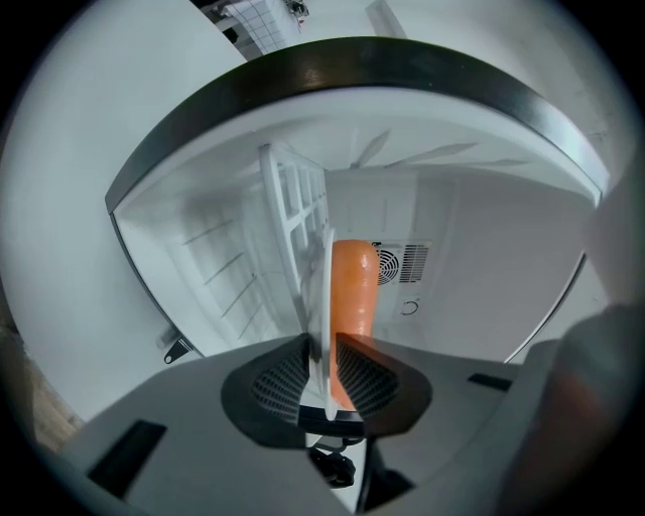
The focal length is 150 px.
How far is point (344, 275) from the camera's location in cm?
10.5

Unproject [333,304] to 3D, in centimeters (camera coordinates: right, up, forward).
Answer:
(0.8, -3.3, 10.7)

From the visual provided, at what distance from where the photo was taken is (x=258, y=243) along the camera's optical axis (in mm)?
285

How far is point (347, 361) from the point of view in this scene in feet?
0.31

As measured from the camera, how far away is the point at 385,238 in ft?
0.84

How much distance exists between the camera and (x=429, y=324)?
11.22 inches

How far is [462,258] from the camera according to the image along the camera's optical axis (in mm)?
195

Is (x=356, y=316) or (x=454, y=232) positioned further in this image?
(x=454, y=232)

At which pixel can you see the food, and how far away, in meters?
[353, 288], 0.106 meters

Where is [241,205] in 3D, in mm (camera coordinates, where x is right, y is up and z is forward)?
(-143, 97, 242)

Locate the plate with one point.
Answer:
(329, 282)

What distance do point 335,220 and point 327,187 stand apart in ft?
0.18

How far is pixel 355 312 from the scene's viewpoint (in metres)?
0.11

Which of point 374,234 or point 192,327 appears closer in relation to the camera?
point 192,327

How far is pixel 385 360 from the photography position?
6.4 centimetres

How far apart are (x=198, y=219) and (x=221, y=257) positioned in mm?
68

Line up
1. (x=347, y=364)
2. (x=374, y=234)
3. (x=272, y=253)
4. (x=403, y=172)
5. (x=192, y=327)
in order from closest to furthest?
1. (x=347, y=364)
2. (x=192, y=327)
3. (x=403, y=172)
4. (x=374, y=234)
5. (x=272, y=253)

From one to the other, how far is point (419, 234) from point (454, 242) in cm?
6.3

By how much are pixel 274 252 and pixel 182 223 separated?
0.17 m
